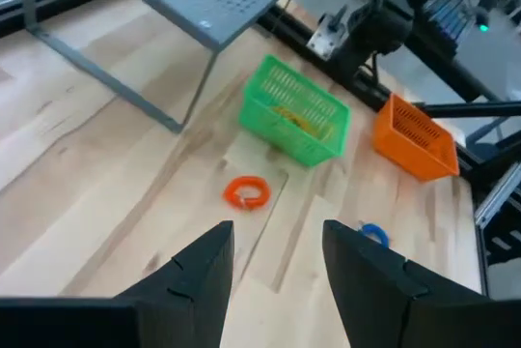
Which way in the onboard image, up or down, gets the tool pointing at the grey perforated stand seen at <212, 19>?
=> Up
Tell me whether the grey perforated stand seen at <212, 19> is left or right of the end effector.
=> Left
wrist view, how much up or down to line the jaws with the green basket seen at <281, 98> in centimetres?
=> 0.6 centimeters up
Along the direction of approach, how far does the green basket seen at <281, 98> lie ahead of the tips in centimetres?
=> Approximately 39.1 centimeters
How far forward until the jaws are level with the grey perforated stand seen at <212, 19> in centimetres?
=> Approximately 22.2 centimeters
